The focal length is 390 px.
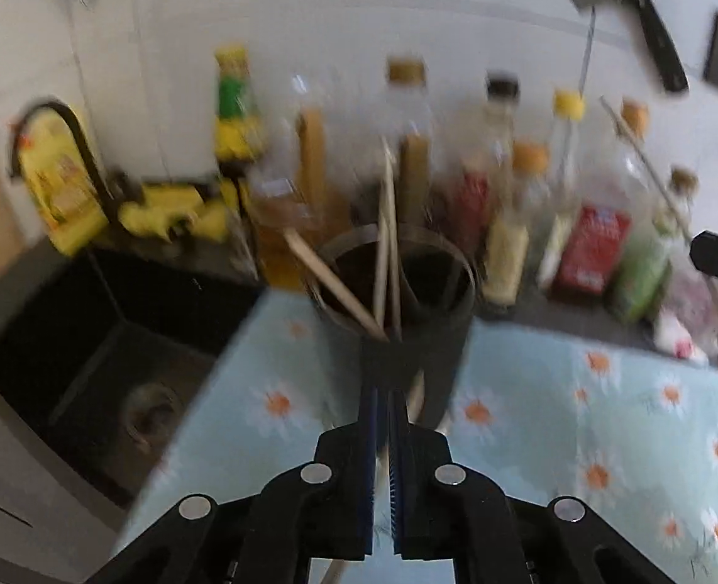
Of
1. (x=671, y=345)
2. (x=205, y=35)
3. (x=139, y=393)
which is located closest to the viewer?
(x=671, y=345)

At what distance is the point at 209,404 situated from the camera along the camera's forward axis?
0.34 metres

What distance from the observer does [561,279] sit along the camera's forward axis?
16.07 inches

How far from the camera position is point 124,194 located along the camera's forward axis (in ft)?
1.84

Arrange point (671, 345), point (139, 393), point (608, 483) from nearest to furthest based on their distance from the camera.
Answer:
point (608, 483) < point (671, 345) < point (139, 393)

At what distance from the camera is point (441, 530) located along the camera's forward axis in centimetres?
6.4

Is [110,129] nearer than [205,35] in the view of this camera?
No

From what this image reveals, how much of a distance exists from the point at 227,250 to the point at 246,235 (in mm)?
84

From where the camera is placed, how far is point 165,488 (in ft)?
0.91

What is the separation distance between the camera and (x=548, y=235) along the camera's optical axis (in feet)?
1.20

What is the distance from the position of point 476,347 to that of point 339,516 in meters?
0.34

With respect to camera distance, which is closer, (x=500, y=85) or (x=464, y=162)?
(x=500, y=85)

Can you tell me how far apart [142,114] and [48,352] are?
43.1 cm

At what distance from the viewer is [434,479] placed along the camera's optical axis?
0.243 feet

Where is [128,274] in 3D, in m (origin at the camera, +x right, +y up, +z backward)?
(-0.384, 0.032, -0.564)

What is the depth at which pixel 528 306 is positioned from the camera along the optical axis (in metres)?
0.43

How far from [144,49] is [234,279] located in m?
0.39

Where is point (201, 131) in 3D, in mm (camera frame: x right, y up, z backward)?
(-238, 241, -514)

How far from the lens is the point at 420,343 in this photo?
0.20m

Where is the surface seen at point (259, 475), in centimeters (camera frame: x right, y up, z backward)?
(-8.6, -15.4, -29.5)

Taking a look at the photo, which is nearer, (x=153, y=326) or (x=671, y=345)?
(x=671, y=345)

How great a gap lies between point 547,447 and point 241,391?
11.57 inches

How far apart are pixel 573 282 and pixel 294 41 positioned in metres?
0.43
